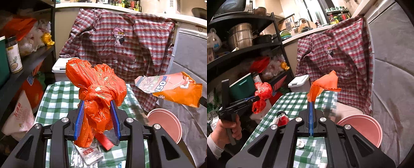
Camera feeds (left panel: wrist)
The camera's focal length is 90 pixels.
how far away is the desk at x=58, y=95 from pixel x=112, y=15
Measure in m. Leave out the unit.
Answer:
0.664
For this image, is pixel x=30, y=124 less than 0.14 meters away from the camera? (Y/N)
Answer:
N
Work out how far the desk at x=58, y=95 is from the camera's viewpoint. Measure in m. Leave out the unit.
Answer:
0.412
